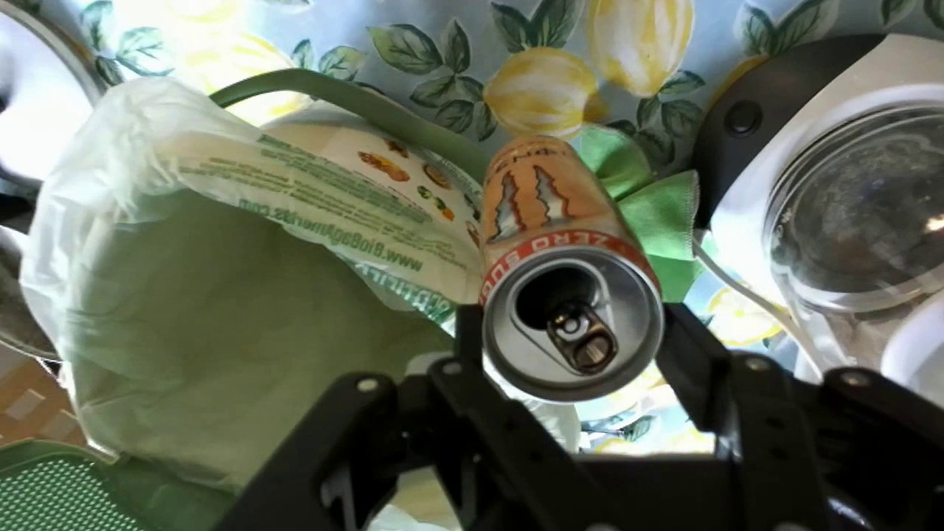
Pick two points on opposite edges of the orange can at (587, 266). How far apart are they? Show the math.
Actual span ≈ 4.8 cm
Edges: (485, 273), (649, 263)
Span in the image = √((649 - 485)² + (273 - 263)²) = 164 px
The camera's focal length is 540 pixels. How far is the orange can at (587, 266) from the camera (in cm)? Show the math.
Depth = focal length · actual span / span in the image = 540 · 4.8 / 164 = 15.8 cm
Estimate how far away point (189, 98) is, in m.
0.241
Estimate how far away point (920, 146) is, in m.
0.317
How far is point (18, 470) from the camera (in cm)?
26.7
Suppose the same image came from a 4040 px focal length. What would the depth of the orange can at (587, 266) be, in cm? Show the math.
Depth = focal length · actual span / span in the image = 4040 · 4.8 / 164 = 118.2 cm
